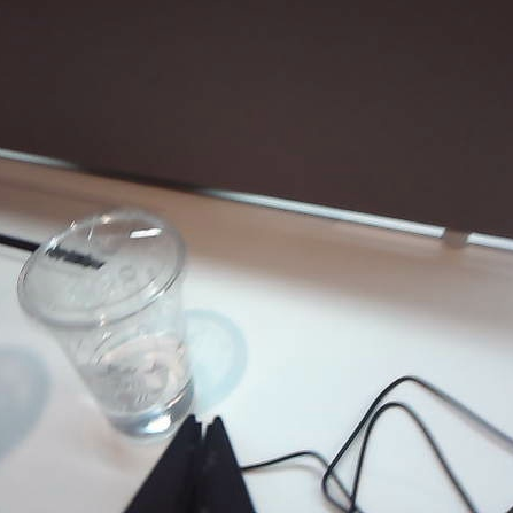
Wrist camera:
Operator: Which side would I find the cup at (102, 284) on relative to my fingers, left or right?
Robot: The answer is left.
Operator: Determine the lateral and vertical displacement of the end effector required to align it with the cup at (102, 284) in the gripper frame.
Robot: You'd move 8.0 centimetres left and 9.3 centimetres down.
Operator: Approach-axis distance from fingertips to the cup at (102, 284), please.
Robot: It's 17.0 centimetres.
